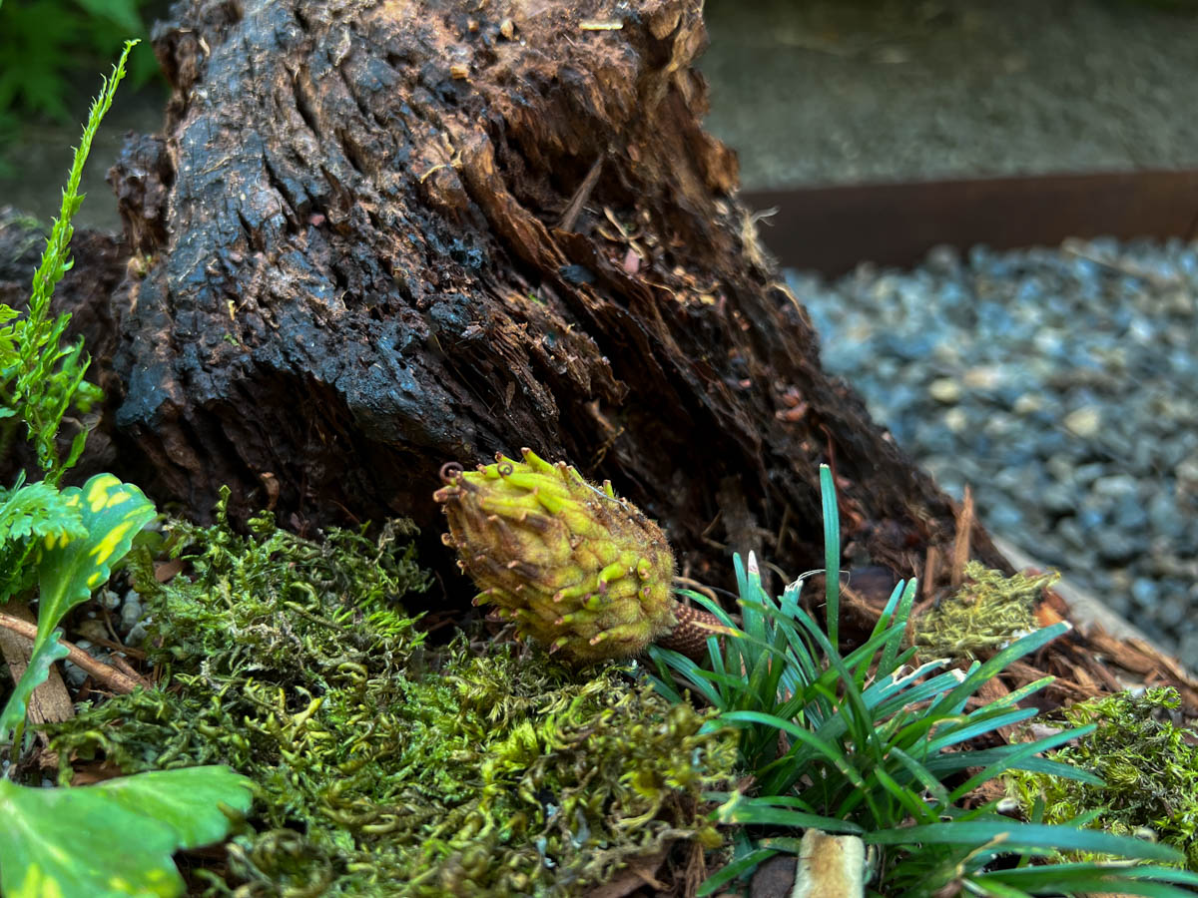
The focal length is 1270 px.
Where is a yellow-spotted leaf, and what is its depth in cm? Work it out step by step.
Pixel: (91, 550)
Opposite edges: (38, 640), (128, 484)
Span in pixels = √((128 - 38)² + (640 - 484)²) = 180 px
Physical span ≈ 5.0 cm
Distance from the camera = focal length · physical span / span in pixels = 1270 · 5.0 / 180 = 35.3 cm
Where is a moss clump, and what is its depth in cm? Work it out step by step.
Pixel: (981, 613)
Opposite edges: (917, 646), (1059, 575)
Span in pixels = √((1059 - 917)² + (646 - 575)²) = 159 px
Physical span ≈ 5.4 cm
Distance from the camera = focal length · physical span / span in pixels = 1270 · 5.4 / 159 = 43.1 cm
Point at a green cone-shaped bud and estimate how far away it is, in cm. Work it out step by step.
Pixel: (561, 557)
Opposite edges: (443, 473), (666, 631)
Span in pixels = √((666 - 443)² + (631 - 473)²) = 273 px
Physical span ≈ 7.3 cm
Distance from the camera = focal length · physical span / span in pixels = 1270 · 7.3 / 273 = 34.0 cm
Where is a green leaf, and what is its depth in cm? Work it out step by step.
Pixel: (832, 553)
Opposite edges: (825, 465), (837, 645)
Span in pixels = √((837 - 825)² + (645 - 465)²) = 180 px
Physical span ≈ 5.4 cm
Distance from the camera = focal length · physical span / span in pixels = 1270 · 5.4 / 180 = 38.1 cm
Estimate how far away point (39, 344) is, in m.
0.370
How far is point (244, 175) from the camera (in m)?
0.406
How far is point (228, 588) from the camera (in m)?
0.375
